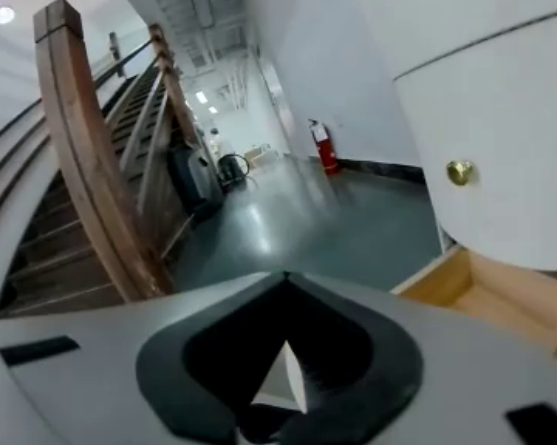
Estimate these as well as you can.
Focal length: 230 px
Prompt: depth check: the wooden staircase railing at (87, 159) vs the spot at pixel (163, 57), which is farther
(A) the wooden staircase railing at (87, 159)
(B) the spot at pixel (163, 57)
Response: (B) the spot at pixel (163, 57)

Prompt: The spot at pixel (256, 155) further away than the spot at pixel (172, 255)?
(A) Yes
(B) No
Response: (A) Yes

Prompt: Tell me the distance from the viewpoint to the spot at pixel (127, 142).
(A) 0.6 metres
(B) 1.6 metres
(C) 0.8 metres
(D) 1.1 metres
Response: (D) 1.1 metres

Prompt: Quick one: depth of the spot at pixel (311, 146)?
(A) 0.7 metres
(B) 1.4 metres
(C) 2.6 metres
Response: (C) 2.6 metres

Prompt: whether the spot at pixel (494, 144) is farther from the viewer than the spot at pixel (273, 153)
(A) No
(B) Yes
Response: (A) No

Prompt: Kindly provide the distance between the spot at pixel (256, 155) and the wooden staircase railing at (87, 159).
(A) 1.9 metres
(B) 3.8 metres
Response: (B) 3.8 metres

